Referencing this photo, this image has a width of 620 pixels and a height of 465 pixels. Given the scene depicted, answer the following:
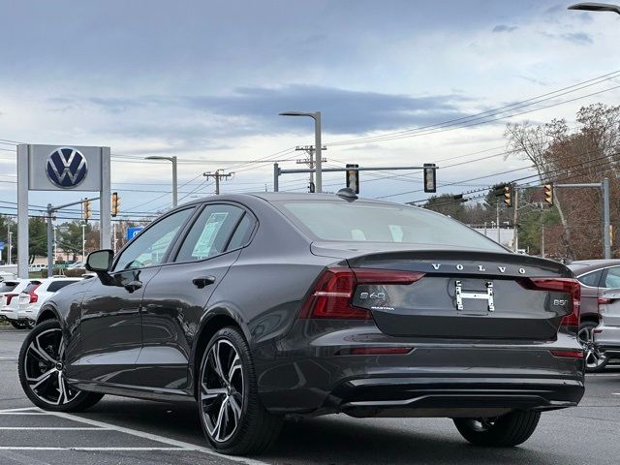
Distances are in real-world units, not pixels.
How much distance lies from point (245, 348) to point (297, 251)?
621 millimetres

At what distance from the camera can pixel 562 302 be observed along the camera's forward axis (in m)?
6.27

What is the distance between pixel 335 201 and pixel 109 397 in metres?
3.77

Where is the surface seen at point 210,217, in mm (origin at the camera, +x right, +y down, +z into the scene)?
(-666, -101, 7348)

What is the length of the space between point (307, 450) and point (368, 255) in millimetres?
1546

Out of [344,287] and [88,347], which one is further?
[88,347]

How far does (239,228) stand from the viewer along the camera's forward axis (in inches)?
273

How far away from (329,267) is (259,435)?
110 centimetres

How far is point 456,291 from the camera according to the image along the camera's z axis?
233 inches

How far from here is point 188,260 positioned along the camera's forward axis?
23.8 ft

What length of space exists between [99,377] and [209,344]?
1733 mm

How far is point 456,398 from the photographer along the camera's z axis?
5.77 meters

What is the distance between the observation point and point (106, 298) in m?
7.98

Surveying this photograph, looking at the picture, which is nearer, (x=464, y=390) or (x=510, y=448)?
(x=464, y=390)

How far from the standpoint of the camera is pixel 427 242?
6.72 meters

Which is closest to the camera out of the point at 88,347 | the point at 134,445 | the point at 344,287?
the point at 344,287

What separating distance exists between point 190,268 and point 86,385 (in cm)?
165

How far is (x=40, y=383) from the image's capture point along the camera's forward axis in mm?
8891

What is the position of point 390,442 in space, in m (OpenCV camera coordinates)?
(0.54, 1.39, 7.26)

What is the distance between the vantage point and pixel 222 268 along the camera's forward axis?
22.0 feet

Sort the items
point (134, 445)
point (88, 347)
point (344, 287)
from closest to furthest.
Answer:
point (344, 287) → point (134, 445) → point (88, 347)

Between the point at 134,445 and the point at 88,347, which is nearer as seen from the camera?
the point at 134,445

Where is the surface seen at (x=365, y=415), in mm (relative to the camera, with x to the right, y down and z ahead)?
(294, 964, 5781)
